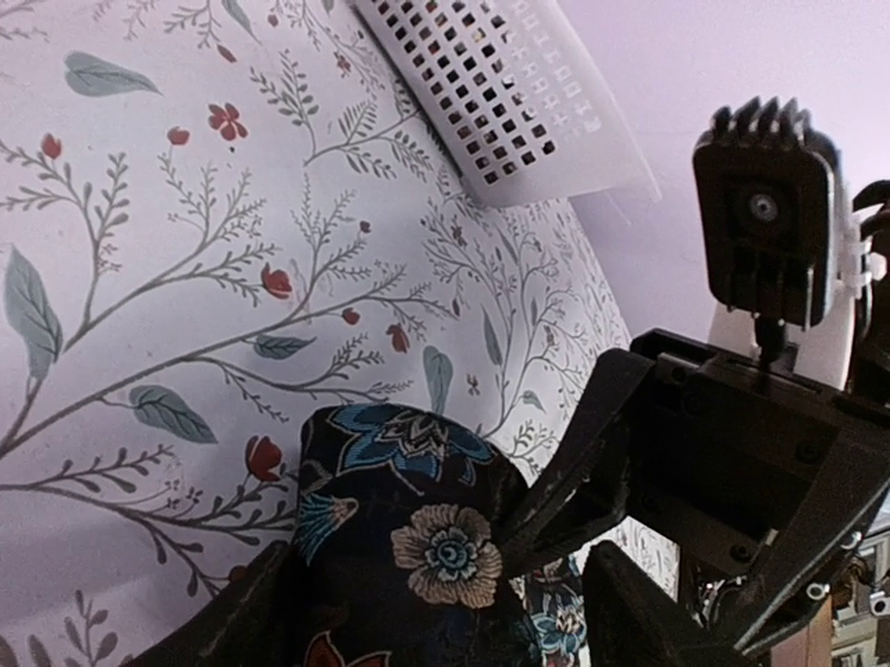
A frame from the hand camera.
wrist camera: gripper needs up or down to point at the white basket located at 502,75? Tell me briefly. Direction: up.
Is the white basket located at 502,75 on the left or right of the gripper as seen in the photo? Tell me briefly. Going by the photo, right.
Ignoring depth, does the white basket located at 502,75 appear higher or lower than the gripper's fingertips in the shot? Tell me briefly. In the shot, the white basket located at 502,75 appears higher than the gripper's fingertips.
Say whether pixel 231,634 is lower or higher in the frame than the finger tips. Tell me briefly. Pixel 231,634 is lower in the frame.
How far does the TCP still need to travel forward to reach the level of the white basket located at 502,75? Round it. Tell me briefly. About 8 inches.
